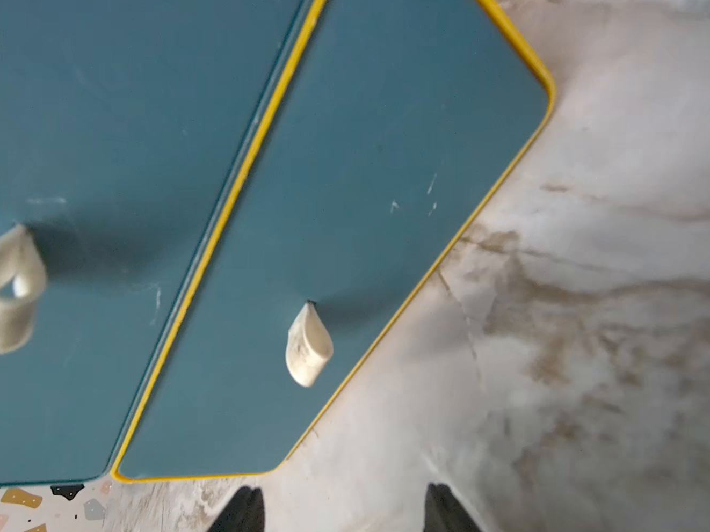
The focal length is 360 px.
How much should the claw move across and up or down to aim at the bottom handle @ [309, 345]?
1.1 cm left; 2.7 cm up
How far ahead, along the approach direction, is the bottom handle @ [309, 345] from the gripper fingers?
About 2.8 cm
